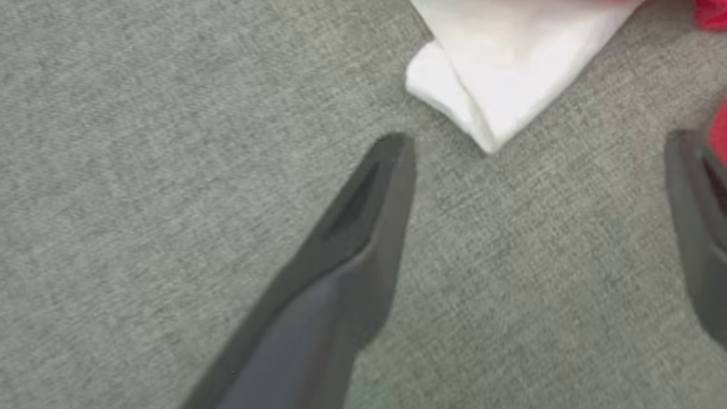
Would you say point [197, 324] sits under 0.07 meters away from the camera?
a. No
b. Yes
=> a. No
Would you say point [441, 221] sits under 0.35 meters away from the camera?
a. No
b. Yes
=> b. Yes
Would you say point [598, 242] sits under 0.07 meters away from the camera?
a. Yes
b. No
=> b. No
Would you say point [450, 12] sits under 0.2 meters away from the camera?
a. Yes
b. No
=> a. Yes
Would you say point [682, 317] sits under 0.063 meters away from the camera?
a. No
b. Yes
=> a. No
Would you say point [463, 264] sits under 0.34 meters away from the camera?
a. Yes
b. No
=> a. Yes
